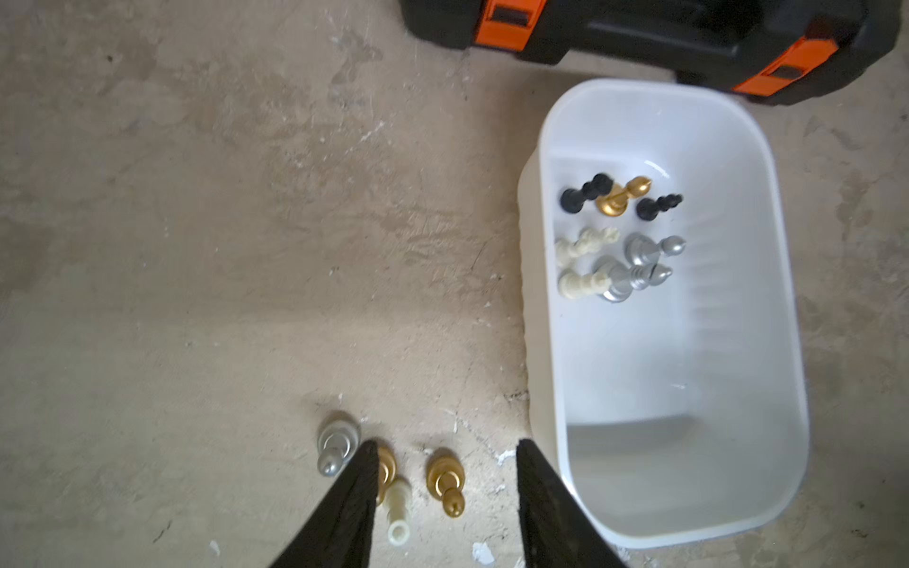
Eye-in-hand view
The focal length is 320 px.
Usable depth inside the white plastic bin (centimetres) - 6.4cm
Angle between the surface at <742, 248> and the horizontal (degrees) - 84 degrees
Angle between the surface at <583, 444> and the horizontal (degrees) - 11 degrees
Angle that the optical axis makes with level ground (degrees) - 78 degrees
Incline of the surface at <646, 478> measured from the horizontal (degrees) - 82 degrees
